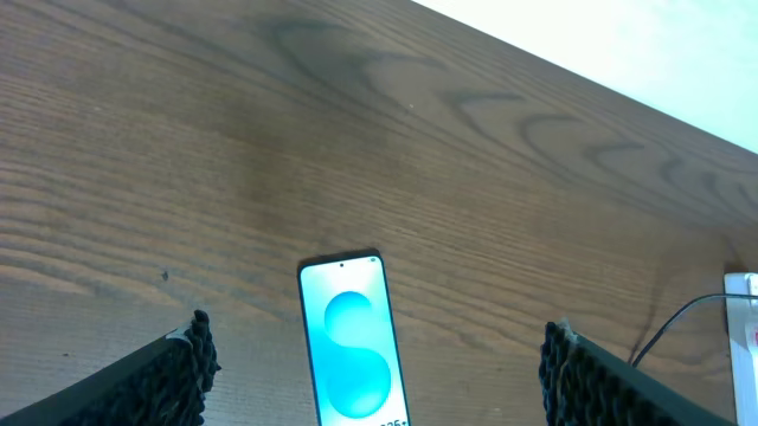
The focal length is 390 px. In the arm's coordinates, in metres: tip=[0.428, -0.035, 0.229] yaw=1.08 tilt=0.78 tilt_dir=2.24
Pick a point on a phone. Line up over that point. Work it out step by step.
Phone: at (357, 373)
Spot straight below the gripper: (272, 319)
Gap right in the image ≈ 0.070 m
Gap up in the image ≈ -0.042 m
Image right, in the arm's axes = (cos(yaw), sin(yaw)) = (cos(1.08), sin(1.08)) = (0.471, 0.882)
Image up, in the arm's axes = (-sin(yaw), cos(yaw)) = (-0.882, 0.471)
Move = gap right * image right + gap up * image up = 0.070 * (0.471, 0.882) + (-0.042) * (-0.882, 0.471) = (0.070, 0.042) m
Target = tip + move = (0.428, -0.035) + (0.070, 0.042) = (0.498, 0.007) m
Distance to move = sqrt(0.070^2 + 0.042^2) = 0.082 m
Already lined up (within 0.02 m)? 0.082 >= 0.02, so no
